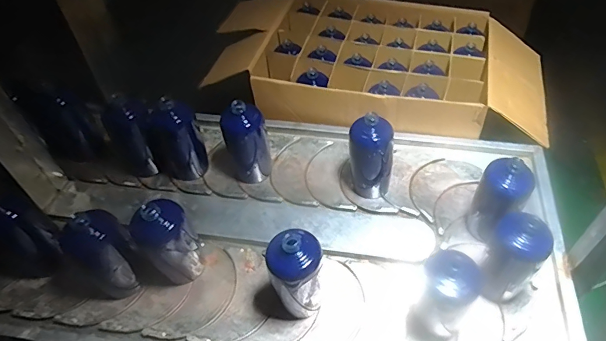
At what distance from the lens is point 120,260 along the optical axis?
31.00 inches

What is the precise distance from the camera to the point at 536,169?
0.894m

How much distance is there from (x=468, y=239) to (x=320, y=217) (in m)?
0.285

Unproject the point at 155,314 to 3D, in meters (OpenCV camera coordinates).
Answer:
(-0.242, 0.239, 0.775)

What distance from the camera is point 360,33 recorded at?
1.087 m

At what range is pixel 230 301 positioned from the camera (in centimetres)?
77.7

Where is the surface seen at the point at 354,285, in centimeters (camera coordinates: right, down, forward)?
(9.4, 20.3, 78.2)

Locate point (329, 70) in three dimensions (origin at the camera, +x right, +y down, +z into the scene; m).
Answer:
(0.065, -0.239, 1.020)

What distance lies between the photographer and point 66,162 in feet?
3.386

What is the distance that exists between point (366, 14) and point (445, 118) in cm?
39.6

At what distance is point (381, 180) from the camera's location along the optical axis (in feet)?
2.861

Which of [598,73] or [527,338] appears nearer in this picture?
[527,338]

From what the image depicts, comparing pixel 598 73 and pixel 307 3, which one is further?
pixel 598 73

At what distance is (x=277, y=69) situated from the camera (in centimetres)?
105.5

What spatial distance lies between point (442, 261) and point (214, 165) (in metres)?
0.549

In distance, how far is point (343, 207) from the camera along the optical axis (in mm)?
880

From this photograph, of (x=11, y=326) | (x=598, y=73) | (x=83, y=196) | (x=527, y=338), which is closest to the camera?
(x=527, y=338)

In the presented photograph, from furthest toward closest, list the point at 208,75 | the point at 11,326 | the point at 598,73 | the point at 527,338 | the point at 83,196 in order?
the point at 598,73 → the point at 208,75 → the point at 83,196 → the point at 11,326 → the point at 527,338

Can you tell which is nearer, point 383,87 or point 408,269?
point 408,269

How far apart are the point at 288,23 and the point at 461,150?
1.901 ft

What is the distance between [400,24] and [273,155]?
490mm

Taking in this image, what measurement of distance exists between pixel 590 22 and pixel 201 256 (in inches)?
69.26

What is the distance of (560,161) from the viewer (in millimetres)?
1882
